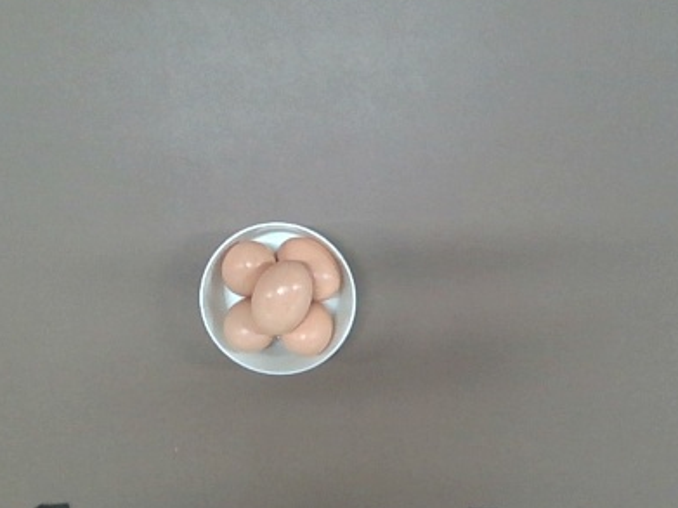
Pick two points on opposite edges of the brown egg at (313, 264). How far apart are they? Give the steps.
True size: about 5.4 cm
Edge pixels: (290, 239), (337, 292)
Size in pixels = sqrt((337 - 290)^2 + (292 - 239)^2) = 71 px
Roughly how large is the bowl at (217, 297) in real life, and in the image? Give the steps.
True size: about 12.0 cm
Edge pixels: (200, 299), (354, 299)
Size in pixels = 354 - 200 = 154 px
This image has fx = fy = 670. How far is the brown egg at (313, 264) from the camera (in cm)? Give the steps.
Depth = focal length * true size / size in pixels = 670 * 5.4 / 71 = 51.0 cm
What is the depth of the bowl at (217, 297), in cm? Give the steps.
Depth = focal length * true size / size in pixels = 670 * 12.0 / 154 = 52.2 cm
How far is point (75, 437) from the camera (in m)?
0.591
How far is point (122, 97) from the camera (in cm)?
53.0
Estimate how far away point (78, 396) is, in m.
0.583
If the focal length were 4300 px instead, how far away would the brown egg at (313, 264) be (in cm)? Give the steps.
Depth = focal length * true size / size in pixels = 4300 * 5.4 / 71 = 327.0 cm
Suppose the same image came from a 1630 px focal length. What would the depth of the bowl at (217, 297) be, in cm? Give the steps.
Depth = focal length * true size / size in pixels = 1630 * 12.0 / 154 = 127.0 cm
